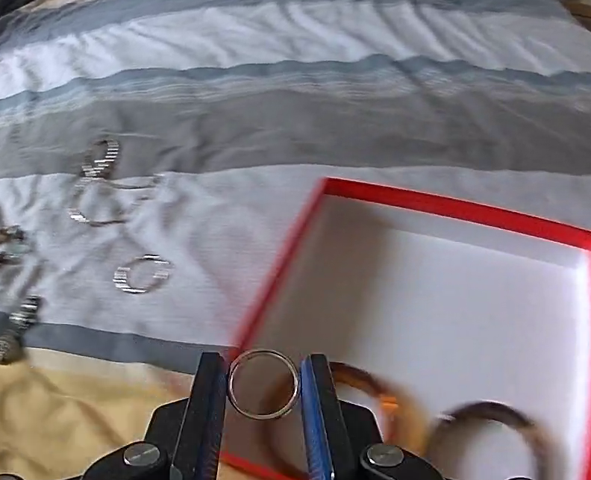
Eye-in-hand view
(1) 250 millimeters — is the spot at pixel (528, 57) closer than that to the camera?
Solution: no
(2) Please give distance of the spot at pixel (543, 479) from the spot at pixel (54, 323). Report lengths in millimetres.
Solution: 339 millimeters
(3) Hey, which is nearer the camera, the spot at pixel (406, 286) or the spot at pixel (17, 39)?
Solution: the spot at pixel (406, 286)
(4) Camera-to-spot at pixel (543, 479) range? Report lengths in millimetres.
Solution: 199 millimeters
(5) Please give distance of the spot at pixel (528, 57) from the spot at pixel (17, 39). Report lengths in millimetres.
Solution: 1220 millimeters
(6) What's the depth to the spot at pixel (54, 323)? Report lengths in millimetres.
Solution: 304 millimeters
(7) Please report the distance between the lens and the spot at pixel (232, 273). Report lengths in millimetres.
Solution: 325 millimeters
